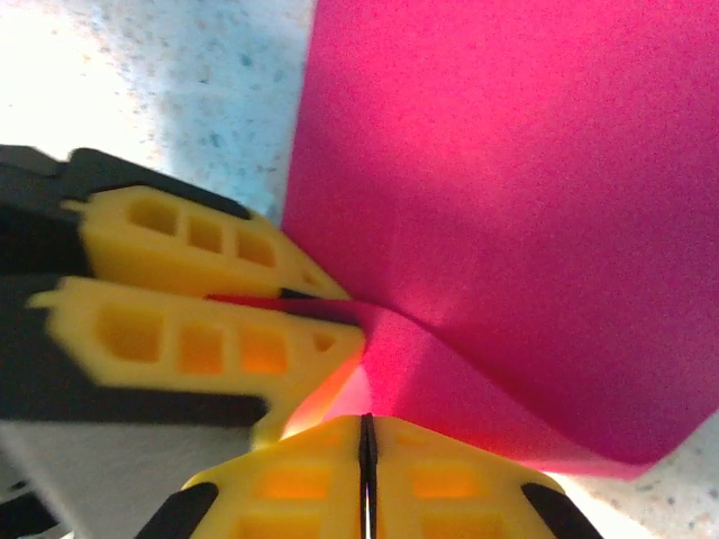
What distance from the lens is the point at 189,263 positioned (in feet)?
0.29

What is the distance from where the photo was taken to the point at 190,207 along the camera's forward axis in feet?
0.32

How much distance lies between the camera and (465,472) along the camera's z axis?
67 mm

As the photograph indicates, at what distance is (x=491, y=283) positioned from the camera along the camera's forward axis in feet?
0.28

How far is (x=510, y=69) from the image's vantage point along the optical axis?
2.90 inches

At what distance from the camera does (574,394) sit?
0.08 metres

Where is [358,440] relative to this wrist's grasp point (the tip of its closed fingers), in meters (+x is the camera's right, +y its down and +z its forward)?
(-0.002, -0.006, -0.018)

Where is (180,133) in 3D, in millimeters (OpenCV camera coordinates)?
(-58, -45, 139)

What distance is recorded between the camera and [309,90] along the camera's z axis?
0.10 meters

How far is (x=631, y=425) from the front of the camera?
76 millimetres

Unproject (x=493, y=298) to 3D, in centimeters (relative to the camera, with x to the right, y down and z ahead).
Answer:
(2.6, 0.5, 8.7)

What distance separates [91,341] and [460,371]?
0.228 ft

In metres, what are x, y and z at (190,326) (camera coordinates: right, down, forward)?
(-0.030, 0.009, 0.077)

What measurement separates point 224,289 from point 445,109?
58mm

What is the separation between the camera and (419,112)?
86 mm

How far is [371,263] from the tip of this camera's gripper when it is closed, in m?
0.04

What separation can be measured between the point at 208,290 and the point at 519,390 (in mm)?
68

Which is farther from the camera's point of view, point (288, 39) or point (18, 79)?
point (18, 79)

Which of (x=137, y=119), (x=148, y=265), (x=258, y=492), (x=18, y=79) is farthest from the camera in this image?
(x=18, y=79)

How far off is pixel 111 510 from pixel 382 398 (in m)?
0.06

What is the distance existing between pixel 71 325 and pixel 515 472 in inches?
2.71

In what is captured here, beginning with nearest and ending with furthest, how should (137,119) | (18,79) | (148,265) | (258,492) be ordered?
(258,492)
(148,265)
(137,119)
(18,79)

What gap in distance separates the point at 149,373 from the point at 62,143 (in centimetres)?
18.8

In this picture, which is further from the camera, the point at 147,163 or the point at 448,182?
the point at 147,163

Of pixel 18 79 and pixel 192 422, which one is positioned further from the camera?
pixel 18 79

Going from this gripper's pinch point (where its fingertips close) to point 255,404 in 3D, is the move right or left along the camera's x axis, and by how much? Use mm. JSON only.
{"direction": "left", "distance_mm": 19}

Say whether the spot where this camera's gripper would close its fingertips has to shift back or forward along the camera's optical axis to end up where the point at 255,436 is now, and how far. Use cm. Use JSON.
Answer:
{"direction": "back", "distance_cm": 2.2}
